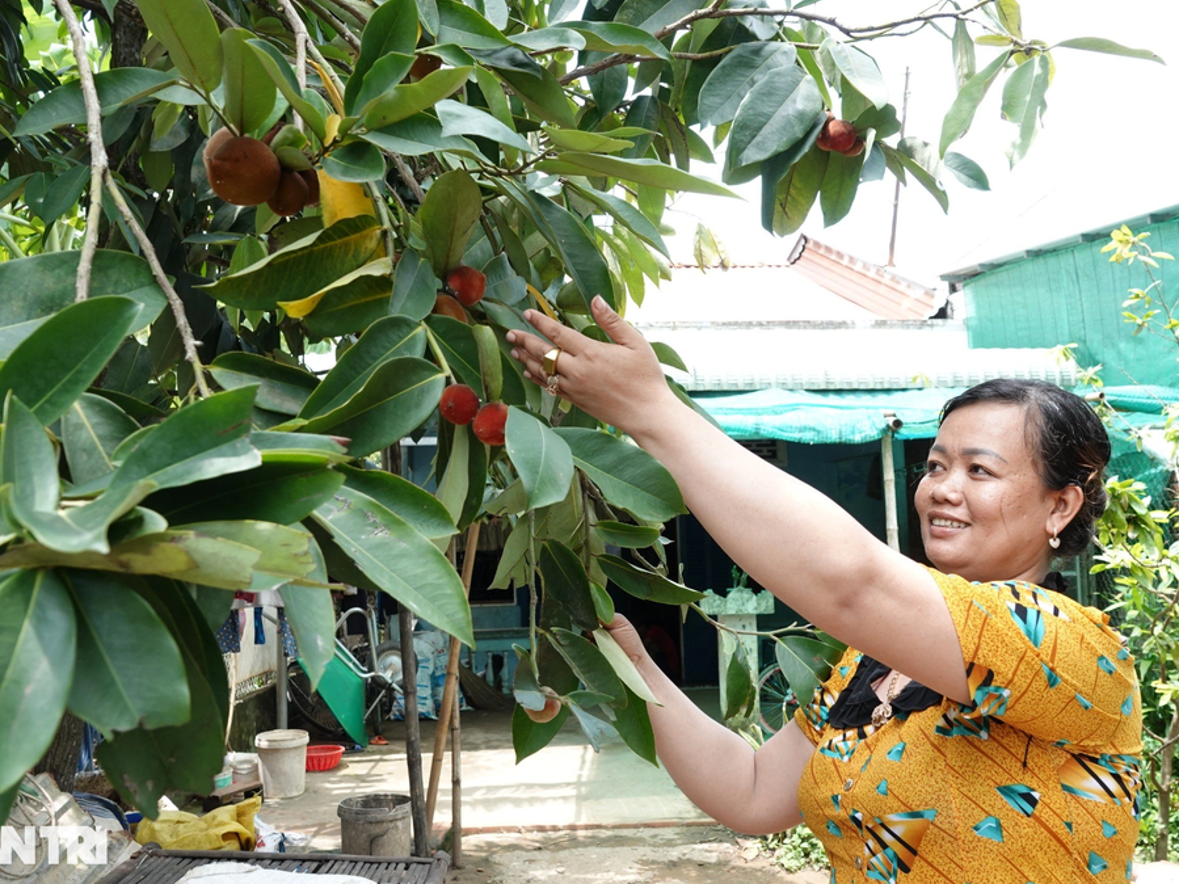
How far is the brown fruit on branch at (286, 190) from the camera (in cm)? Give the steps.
Edges: (300, 172), (280, 216)
Physical span ~ 3.2 cm
Apparent span = sqrt((300 - 280)**2 + (216 - 172)**2) = 48 px
Focal length ~ 1020 px
Distance = focal length * physical span / apparent span = 1020 * 3.2 / 48 = 68.0 cm
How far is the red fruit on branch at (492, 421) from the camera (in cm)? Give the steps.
Edges: (491, 402), (491, 446)
Physical span ~ 3.1 cm
Apparent span = 446 - 402 = 44 px
Distance = focal length * physical span / apparent span = 1020 * 3.1 / 44 = 71.9 cm
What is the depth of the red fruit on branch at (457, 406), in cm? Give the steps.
Edges: (459, 383), (459, 424)
Physical span ~ 2.9 cm
Apparent span = 424 - 383 = 41 px
Distance = focal length * physical span / apparent span = 1020 * 2.9 / 41 = 72.1 cm
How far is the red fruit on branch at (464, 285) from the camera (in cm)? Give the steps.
Edges: (466, 265), (466, 306)
Physical span ~ 3.1 cm
Apparent span = 306 - 265 = 41 px
Distance = focal length * physical span / apparent span = 1020 * 3.1 / 41 = 77.1 cm
